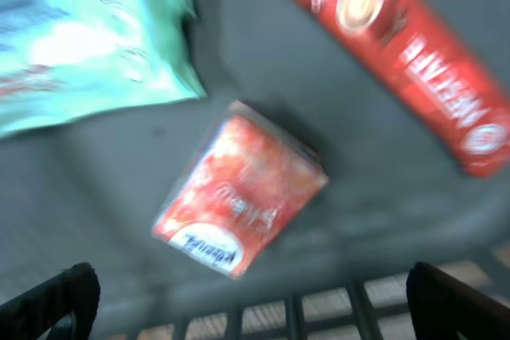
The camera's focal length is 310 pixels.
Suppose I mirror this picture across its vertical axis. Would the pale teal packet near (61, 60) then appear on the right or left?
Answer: right
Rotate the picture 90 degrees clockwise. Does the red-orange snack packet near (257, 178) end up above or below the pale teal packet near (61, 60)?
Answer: below
